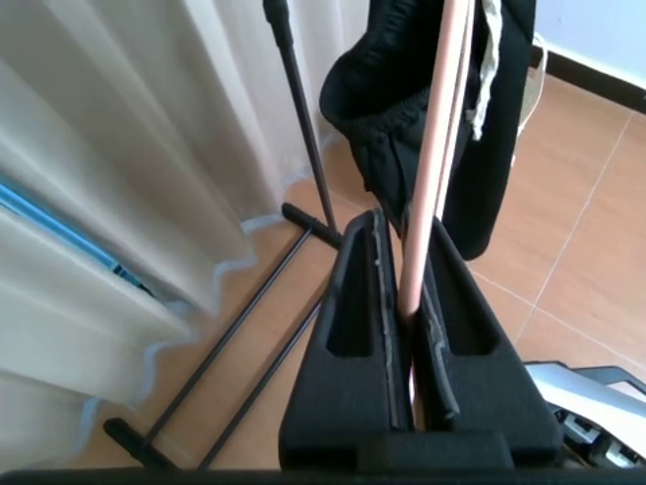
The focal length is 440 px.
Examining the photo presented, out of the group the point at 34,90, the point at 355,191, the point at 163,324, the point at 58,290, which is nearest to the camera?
the point at 34,90

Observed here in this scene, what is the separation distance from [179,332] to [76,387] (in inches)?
10.98

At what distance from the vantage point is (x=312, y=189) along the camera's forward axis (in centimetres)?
145.5

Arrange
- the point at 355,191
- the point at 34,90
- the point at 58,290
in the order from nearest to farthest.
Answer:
the point at 34,90
the point at 58,290
the point at 355,191

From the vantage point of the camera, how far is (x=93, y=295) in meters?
0.92

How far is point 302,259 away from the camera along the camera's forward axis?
1359 millimetres

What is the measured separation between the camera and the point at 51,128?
2.239 feet

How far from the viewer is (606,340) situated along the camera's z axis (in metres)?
1.14

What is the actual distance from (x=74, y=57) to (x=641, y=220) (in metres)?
1.49

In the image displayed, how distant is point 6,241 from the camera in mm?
717

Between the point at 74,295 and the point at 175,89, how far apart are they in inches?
17.15

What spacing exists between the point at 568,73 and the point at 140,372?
1.73 meters

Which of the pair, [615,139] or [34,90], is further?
[615,139]

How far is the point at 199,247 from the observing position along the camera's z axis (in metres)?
1.17

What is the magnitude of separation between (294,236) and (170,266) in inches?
16.83

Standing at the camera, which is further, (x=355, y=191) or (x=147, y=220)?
(x=355, y=191)

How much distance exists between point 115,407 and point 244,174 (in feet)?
2.37

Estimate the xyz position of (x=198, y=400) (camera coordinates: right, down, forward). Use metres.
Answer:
(-0.337, 0.432, 1.228)

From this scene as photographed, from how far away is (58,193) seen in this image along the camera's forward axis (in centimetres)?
74.0

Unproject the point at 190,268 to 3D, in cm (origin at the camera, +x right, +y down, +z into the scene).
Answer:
(-33.7, 6.8, 116.1)

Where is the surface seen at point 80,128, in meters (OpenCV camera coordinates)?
(-0.377, -0.178, 0.717)

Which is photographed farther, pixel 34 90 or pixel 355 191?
pixel 355 191

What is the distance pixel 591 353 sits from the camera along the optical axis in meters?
1.14
